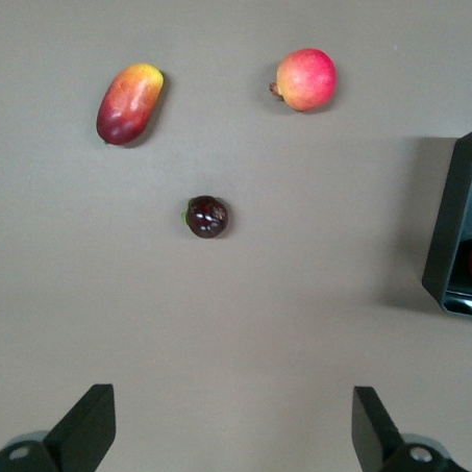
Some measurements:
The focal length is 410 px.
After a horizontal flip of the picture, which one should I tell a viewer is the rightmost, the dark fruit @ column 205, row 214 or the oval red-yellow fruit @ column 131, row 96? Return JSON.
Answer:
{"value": "the oval red-yellow fruit"}
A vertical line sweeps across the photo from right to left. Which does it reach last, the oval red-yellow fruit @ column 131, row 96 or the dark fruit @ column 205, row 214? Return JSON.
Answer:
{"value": "the oval red-yellow fruit"}
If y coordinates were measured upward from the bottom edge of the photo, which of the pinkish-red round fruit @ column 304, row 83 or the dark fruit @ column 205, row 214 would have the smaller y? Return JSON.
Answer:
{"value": "the dark fruit"}
